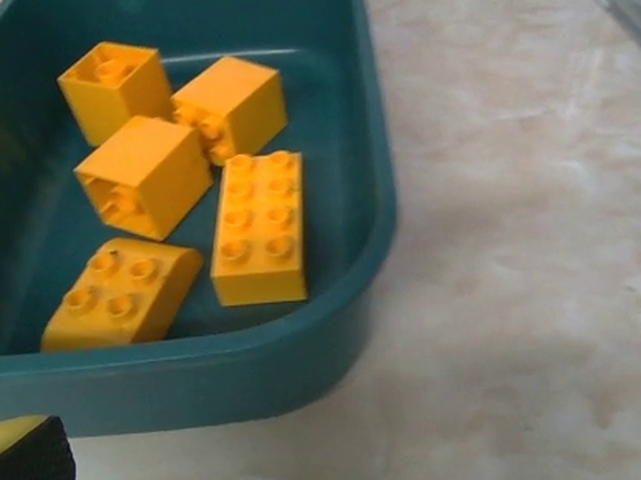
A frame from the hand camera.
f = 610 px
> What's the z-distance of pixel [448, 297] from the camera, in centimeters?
22.9
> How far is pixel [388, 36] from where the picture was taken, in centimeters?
35.9
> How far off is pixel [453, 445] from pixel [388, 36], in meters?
0.251
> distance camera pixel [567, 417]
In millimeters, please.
193
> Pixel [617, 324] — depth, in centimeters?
21.3
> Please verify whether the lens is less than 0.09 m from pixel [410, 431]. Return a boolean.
false
